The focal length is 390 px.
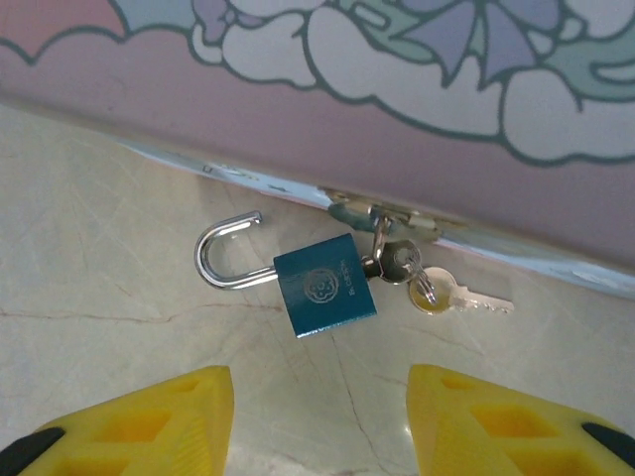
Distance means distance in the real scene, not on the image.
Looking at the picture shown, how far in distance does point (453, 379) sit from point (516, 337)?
0.147 ft

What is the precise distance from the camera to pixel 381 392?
0.386 ft

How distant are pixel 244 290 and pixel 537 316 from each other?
0.290 feet

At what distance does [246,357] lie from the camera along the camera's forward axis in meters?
0.123

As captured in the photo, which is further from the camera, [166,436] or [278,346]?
[278,346]

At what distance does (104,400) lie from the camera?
0.127 meters

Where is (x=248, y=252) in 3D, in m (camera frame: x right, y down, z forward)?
(-0.020, 0.004, 0.124)

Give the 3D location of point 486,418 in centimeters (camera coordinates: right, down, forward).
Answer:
(3.2, 3.3, 7.2)

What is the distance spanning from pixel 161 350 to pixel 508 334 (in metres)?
0.108

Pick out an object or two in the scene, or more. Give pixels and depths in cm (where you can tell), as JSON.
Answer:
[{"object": "padlock", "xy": [325, 285]}, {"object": "key", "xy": [397, 262], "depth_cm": 11.7}]

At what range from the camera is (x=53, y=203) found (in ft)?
0.435

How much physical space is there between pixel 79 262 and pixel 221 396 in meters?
0.078

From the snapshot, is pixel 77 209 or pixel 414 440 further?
pixel 77 209

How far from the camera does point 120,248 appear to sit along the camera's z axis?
0.129 meters

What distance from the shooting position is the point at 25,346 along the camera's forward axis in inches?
5.17

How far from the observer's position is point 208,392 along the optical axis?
0.254 ft

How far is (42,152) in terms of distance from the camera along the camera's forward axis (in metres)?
0.134
